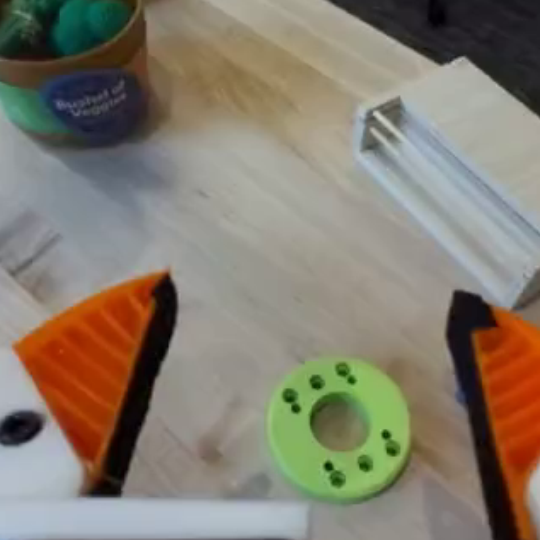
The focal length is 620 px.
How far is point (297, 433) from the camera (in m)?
0.373
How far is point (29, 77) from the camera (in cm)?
42.9
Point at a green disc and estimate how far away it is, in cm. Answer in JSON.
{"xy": [338, 476], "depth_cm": 36.3}
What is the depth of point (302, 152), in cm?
51.9
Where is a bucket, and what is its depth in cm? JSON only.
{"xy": [74, 99], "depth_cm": 45.3}
